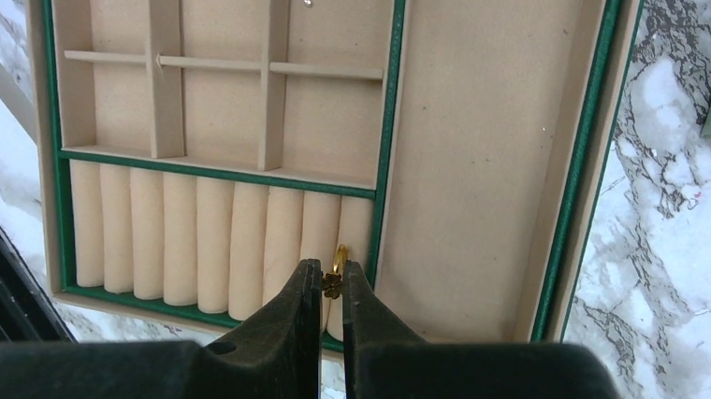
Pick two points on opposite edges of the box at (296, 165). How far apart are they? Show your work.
Actual size ≈ 22.4 cm
Edge pixels: (41, 165), (602, 165)
Apparent size = 602 − 41 = 561 px
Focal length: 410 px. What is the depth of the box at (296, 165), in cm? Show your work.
Depth = focal length × actual size / apparent size = 410 × 22.4 / 561 = 16.4 cm
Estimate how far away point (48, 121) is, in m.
0.176
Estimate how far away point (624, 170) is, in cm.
18.3
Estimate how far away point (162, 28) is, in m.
0.164
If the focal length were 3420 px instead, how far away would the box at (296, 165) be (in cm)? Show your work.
Depth = focal length × actual size / apparent size = 3420 × 22.4 / 561 = 136.6 cm
